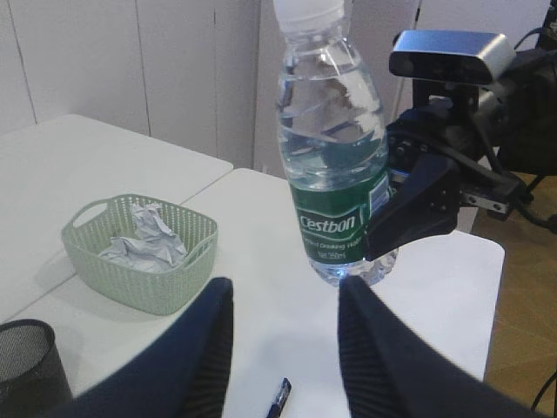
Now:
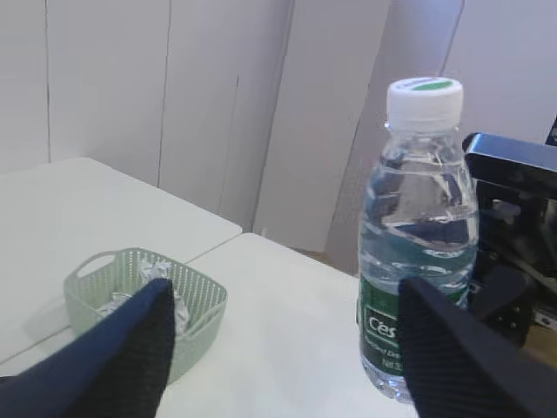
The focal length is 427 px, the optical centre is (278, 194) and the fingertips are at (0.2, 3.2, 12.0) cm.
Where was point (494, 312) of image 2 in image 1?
[418, 196]
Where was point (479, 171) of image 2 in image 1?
[403, 68]
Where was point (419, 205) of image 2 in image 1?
[322, 110]
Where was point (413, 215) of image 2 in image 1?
[318, 121]
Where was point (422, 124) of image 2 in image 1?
[307, 21]
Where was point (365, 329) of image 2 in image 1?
[301, 229]
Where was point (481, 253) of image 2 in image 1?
[408, 146]
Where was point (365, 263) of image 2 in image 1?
[290, 174]
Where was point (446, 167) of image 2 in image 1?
[340, 67]
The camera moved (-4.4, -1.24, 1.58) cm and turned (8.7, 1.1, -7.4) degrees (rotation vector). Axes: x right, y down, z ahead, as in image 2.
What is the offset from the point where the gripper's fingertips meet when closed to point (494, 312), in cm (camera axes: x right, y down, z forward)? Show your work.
Same point in image 1: (418, 196)
Lens distortion: small
Corrected for the turn = (418, 196) rotated by (-8.7, -1.1, 7.4) degrees = (405, 279)
Disparity in x = 405 - 494 = -89 px
Pixels from centre = 405 - 278 = 127 px
Depth = (focal length * move right - pixels from centre * move ahead) / disparity = (427 * (-4.4) - 127 * 1.58) / (-89) = (-1878.8 - 200.66) / (-89) = -2079.46 / (-89) = 23.4 cm
Right of the camera: about 11.7 cm
Down from the camera: about 6.4 cm
Offset = (right, down, depth) - fingertips = (11.7, 6.4, 23.4) - (0.2, 3.2, 12.0) = (11.5, 3.2, 11.4) cm
If I closed now, would that point be between the fingertips? no
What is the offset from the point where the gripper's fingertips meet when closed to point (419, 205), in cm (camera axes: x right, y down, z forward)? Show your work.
Same point in image 1: (322, 110)
Lens distortion: small
Corrected for the turn = (322, 110) rotated by (-8.7, -1.1, 7.4) degrees = (319, 181)
Disparity in x = 319 - 419 = -100 px
Pixels from centre = 319 - 278 = 41 px
Depth = (focal length * move right - pixels from centre * move ahead) / disparity = (427 * (-4.4) - 41 * 1.58) / (-100) = (-1878.8 - 64.78) / (-100) = -1943.58 / (-100) = 19.4 cm
Right of the camera = (x - centre x) * depth / focal length = (419 - 278) * 19.4 / 427 = 6.4 cm
Down from the camera = (y - centre y) * depth / focal length = (205 - 194) * 19.4 / 427 = 0.5 cm
Offset = (right, down, depth) - fingertips = (6.4, 0.5, 19.4) - (0.2, 3.2, 12.0) = (6.2, -2.7, 7.4) cm
If I closed now, would that point be between the fingertips? no
